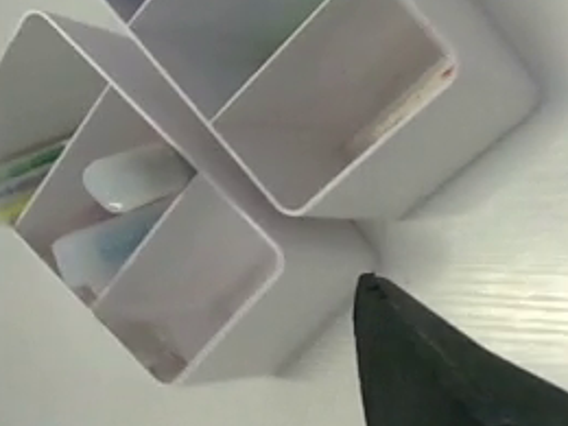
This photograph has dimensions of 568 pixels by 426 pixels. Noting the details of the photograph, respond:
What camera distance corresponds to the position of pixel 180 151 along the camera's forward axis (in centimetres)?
35.3

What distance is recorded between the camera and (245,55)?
39.4 centimetres

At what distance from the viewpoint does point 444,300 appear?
0.378 meters

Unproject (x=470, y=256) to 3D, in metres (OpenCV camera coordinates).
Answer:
(0.077, 0.018, 0.371)

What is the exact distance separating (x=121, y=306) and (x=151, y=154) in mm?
93

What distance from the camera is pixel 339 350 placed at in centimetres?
41.0

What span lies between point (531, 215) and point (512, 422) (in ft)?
0.920

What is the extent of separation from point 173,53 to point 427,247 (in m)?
0.139

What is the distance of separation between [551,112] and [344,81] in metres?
0.083

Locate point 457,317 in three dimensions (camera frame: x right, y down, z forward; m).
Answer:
(0.072, 0.044, 0.372)

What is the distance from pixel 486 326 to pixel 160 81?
0.174 meters

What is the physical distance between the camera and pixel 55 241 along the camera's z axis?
0.370m

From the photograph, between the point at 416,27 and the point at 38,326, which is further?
the point at 38,326

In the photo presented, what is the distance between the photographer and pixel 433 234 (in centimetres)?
38.3

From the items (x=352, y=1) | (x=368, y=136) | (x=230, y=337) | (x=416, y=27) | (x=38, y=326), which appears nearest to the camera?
(x=352, y=1)

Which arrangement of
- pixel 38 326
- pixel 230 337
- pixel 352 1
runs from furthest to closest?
pixel 38 326
pixel 230 337
pixel 352 1

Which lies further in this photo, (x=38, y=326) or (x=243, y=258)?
(x=38, y=326)

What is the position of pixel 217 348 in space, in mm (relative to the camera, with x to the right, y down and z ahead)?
(-29, 58, 372)

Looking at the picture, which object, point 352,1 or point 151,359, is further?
point 151,359

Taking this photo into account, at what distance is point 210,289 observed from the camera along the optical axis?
0.425 m

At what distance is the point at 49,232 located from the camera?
400 mm

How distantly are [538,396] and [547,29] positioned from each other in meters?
0.289

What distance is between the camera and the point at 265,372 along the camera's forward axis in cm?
42.2
